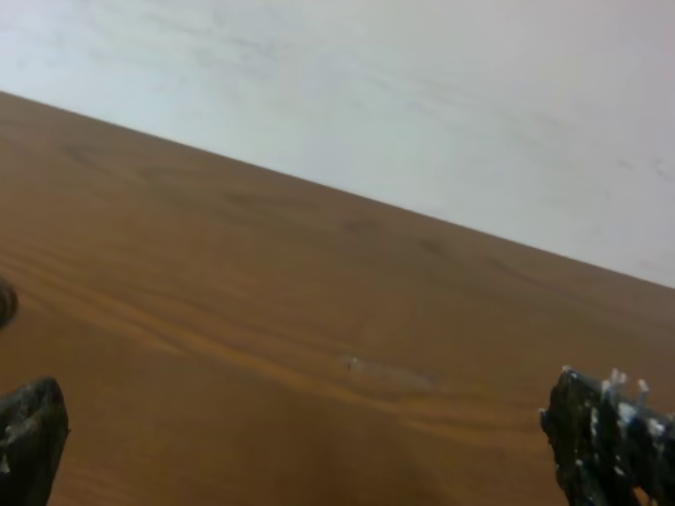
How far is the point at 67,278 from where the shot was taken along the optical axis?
34.6 cm

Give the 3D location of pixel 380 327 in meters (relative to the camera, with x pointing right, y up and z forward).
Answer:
(0.034, -0.061, 0.402)

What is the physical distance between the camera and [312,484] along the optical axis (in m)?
0.266

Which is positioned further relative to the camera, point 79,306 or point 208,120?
point 208,120

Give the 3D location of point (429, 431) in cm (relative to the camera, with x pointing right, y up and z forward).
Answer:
(6.0, -11.7, 32.3)

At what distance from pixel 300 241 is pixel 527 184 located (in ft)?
0.956

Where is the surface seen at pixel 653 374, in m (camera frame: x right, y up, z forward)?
(0.281, -0.109, 0.452)

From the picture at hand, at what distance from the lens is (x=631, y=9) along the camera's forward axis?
0.500 metres

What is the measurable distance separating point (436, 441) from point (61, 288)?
28.2cm

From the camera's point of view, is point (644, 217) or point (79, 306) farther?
point (644, 217)

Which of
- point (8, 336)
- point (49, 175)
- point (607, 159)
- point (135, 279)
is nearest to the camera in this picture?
point (8, 336)

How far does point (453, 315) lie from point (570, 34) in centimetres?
31.8

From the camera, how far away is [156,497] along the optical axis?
23.4 cm

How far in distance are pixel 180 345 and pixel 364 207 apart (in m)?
0.324

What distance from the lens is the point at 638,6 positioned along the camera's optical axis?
0.499 metres

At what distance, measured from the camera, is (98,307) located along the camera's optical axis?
330 mm

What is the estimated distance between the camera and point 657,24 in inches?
19.91

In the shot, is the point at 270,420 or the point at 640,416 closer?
the point at 640,416

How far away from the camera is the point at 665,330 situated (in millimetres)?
533

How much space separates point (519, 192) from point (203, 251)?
38.6 cm

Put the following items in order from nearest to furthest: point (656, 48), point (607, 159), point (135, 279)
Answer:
point (135, 279) → point (656, 48) → point (607, 159)

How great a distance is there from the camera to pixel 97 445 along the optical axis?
0.810 feet

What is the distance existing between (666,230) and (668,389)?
24.9 cm
